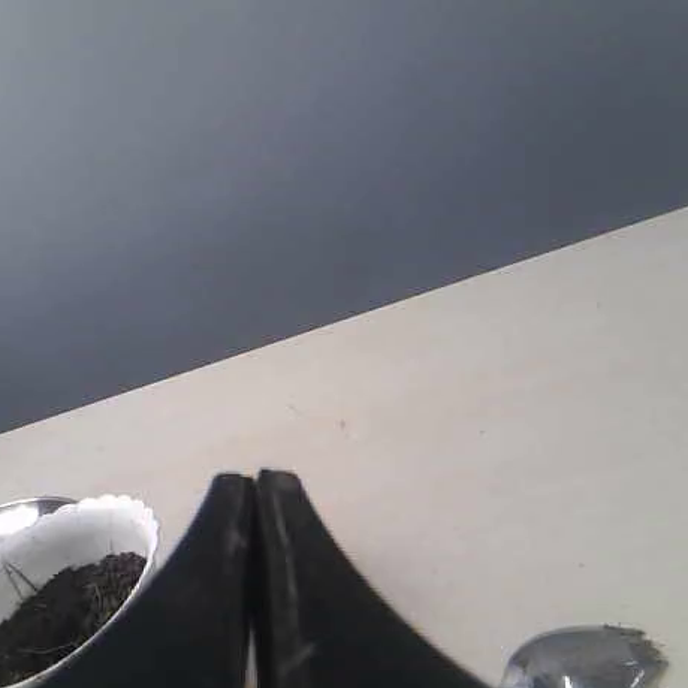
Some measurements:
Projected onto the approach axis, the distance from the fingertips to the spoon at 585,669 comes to 0.14 m.
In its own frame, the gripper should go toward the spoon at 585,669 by 0.14 m to the right and 0.17 m down.
